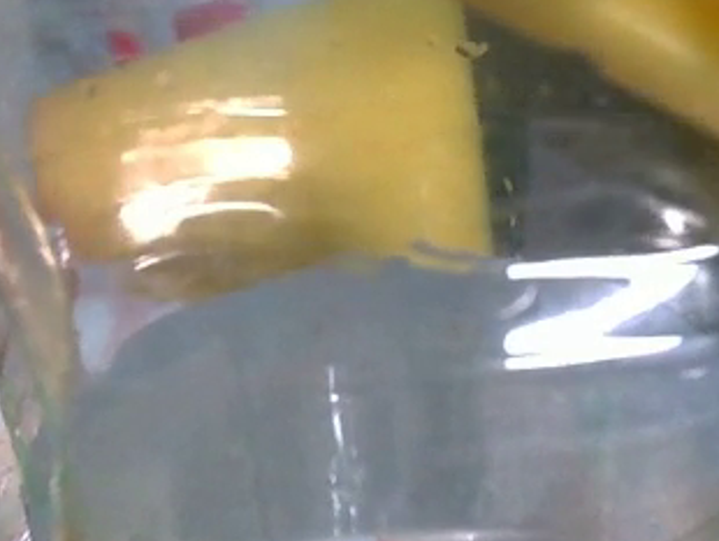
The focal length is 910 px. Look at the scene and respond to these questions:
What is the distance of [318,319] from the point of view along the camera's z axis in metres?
0.062

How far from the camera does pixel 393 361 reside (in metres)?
0.062

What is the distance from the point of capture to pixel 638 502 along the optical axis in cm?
6.5

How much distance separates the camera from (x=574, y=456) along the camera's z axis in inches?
2.52

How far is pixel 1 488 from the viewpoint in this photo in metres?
0.251

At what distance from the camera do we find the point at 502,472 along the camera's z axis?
0.063m
